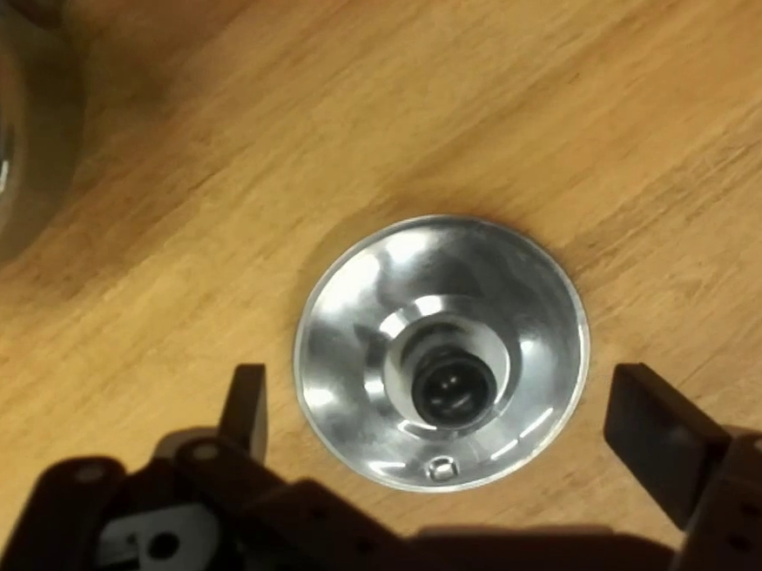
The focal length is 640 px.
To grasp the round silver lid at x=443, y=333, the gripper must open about 3.7 inches.
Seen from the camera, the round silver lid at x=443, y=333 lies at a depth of 7.7 inches.
